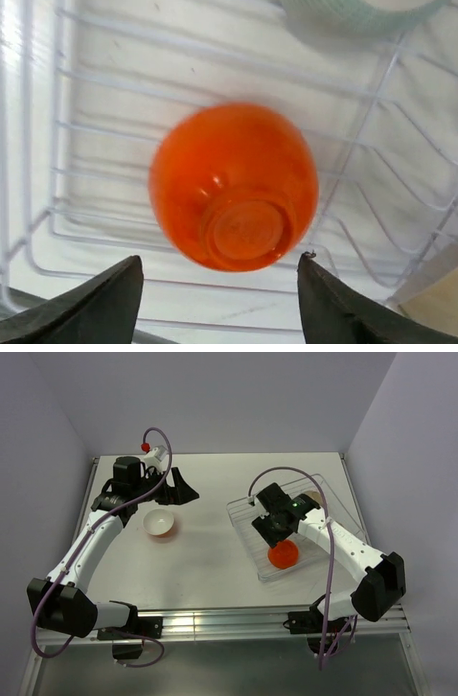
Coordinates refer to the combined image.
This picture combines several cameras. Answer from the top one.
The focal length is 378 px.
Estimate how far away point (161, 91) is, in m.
0.236
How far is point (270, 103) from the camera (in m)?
0.253
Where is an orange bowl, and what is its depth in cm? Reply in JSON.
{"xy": [234, 188], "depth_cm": 19.7}
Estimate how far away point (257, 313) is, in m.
0.358
